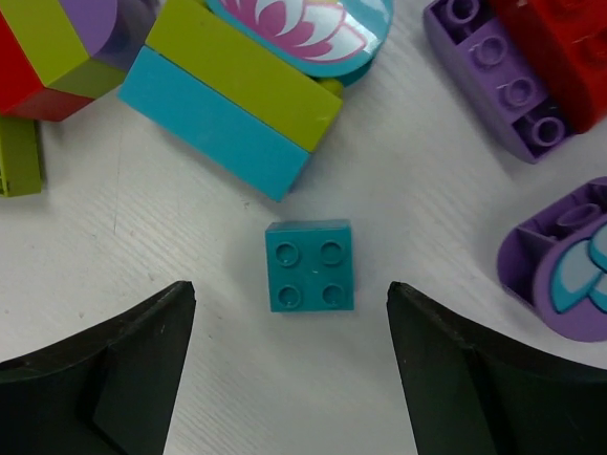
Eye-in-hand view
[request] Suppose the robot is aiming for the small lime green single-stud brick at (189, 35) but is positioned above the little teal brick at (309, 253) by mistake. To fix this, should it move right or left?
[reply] left
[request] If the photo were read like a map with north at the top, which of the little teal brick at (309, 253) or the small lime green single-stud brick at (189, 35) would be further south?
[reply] the little teal brick
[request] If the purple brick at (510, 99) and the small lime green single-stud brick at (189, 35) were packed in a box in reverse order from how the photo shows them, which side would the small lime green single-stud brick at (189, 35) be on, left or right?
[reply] right
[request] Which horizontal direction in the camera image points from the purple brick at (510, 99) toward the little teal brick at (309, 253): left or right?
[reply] left
